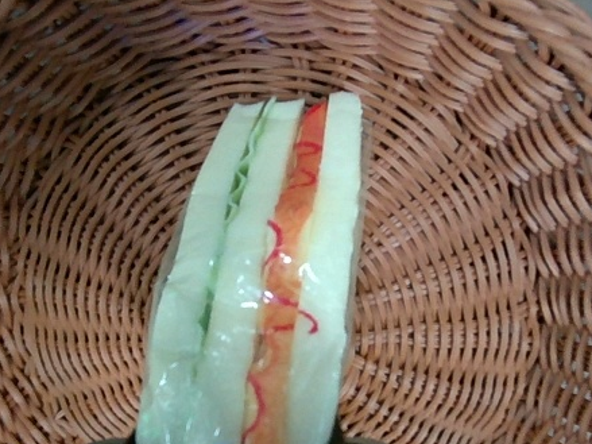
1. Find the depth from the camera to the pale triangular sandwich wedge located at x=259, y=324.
~13.0 centimeters
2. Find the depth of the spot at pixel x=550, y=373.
~19.6 centimeters
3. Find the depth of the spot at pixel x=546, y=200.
~18.1 centimeters
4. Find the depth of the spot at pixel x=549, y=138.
~16.7 centimeters
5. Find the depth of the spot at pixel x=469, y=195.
~19.3 centimeters
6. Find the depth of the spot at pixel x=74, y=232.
~21.2 centimeters
